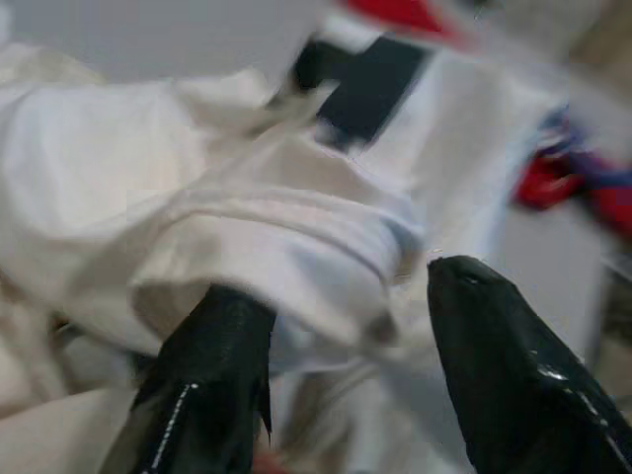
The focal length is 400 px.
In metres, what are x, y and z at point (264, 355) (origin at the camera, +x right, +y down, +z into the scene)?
(-0.010, 0.021, 0.072)

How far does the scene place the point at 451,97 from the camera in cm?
15.6

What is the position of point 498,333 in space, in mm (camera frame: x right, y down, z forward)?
(31, 17, 69)

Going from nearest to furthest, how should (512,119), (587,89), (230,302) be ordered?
(230,302) → (512,119) → (587,89)

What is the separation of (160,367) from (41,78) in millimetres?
270

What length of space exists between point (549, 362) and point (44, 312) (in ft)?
0.510

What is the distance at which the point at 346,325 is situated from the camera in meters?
0.091

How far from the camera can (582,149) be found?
1.533 feet

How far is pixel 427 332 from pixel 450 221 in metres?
0.040

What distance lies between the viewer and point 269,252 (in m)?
0.081

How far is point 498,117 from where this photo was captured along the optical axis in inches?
5.75

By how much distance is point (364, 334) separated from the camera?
96mm

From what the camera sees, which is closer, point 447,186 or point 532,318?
point 532,318

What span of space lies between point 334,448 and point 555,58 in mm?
1055

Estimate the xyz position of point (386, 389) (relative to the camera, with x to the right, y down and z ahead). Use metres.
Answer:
(0.033, 0.075, 0.196)

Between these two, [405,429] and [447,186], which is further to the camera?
[405,429]

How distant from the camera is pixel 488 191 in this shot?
133 millimetres

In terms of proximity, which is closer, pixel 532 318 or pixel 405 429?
pixel 532 318

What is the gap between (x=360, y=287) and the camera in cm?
9.2

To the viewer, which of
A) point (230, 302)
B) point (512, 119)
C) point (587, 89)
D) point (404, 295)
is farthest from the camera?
point (587, 89)

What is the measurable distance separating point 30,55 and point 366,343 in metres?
0.308

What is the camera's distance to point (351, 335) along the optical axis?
0.303 feet

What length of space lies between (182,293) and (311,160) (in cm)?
5.6
